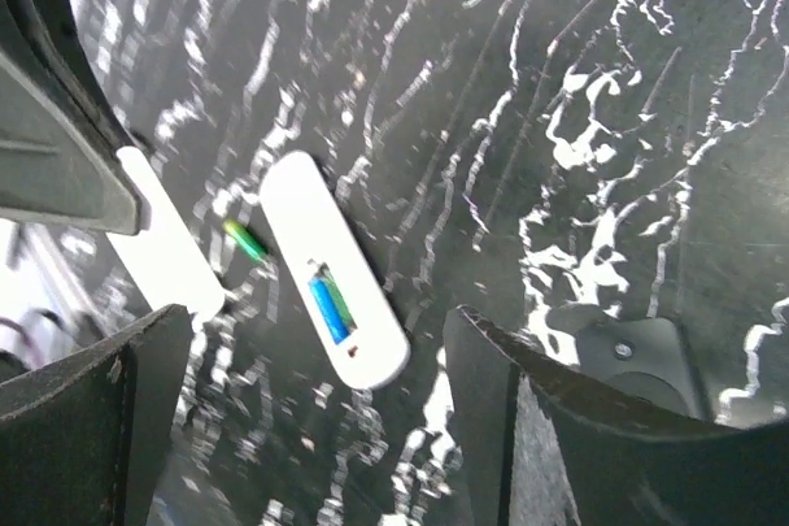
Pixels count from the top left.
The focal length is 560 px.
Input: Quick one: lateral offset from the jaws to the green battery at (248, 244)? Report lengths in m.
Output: Left by 0.053 metres.
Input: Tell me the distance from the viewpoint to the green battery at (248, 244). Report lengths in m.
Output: About 0.374 metres.
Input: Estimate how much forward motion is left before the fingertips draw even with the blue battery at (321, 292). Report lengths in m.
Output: About 0.099 metres.
